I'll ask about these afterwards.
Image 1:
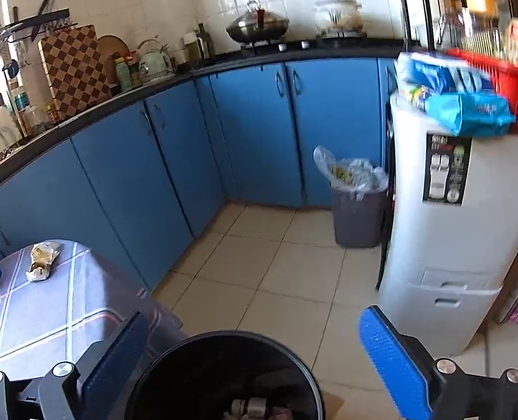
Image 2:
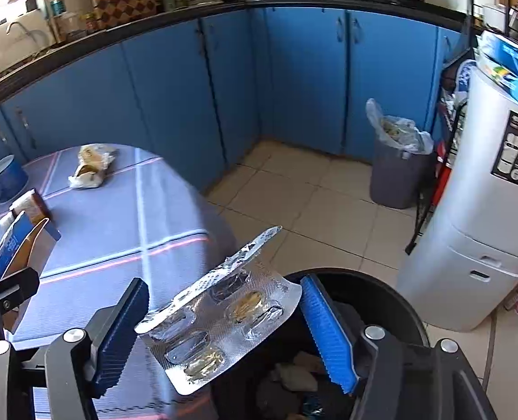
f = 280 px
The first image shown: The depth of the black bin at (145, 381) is 26.7 centimeters.
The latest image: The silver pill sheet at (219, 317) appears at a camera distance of 10.9 centimeters.
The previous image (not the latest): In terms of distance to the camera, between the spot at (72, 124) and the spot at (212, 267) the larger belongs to the spot at (212, 267).
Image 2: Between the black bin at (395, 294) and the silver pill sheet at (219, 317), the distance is 23.4 centimeters.
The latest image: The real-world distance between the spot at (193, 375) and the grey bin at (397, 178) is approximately 108.1 centimeters.
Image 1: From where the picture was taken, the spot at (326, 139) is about 116.0 centimeters away.
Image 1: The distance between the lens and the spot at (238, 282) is 110.3 centimeters.
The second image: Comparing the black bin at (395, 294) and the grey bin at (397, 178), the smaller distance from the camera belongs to the black bin.
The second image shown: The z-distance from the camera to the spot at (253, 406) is 35.8 centimeters.
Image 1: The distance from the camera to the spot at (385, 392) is 60.8 centimeters.
